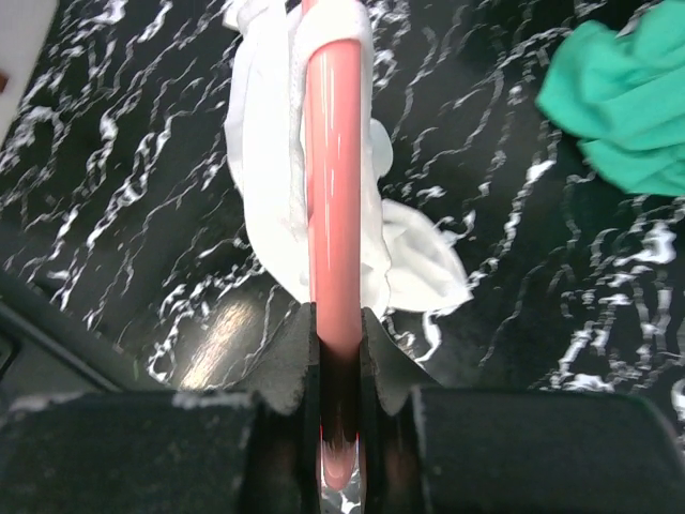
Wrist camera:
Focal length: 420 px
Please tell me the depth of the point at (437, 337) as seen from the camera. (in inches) ~14.8 inches.
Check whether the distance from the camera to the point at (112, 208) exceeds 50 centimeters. Nope.
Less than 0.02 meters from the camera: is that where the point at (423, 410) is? Nope.
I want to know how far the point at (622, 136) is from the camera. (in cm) ~35.6 centimeters.
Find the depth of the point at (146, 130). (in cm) ~43.2 centimeters.
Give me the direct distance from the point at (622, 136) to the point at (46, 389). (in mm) ~573 millimeters.
